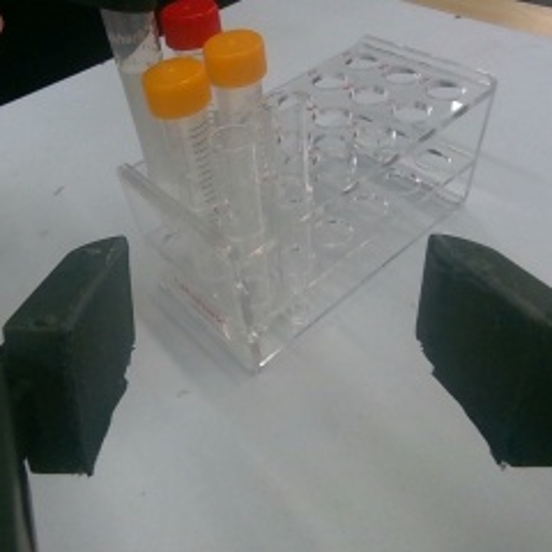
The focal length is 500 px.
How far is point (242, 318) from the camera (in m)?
0.191
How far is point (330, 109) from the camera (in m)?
0.229
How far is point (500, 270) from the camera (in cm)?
7.6
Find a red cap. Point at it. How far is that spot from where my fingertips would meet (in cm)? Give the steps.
Where the fingertips would meet: pixel (280, 305), depth ≈ 11.2 cm
Red cap: pixel (192, 28), depth ≈ 17.2 cm
Forward = object depth − fingertip depth = 17.2 − 11.2 = 6.0 cm
Right of the fingertips ≈ -2.6 cm
Down from the fingertips ≈ -9.2 cm
Total distance = √(forward² + right² + down²) = √(6.0² + (-2.6)² + (-9.2)²) = 11.3 cm
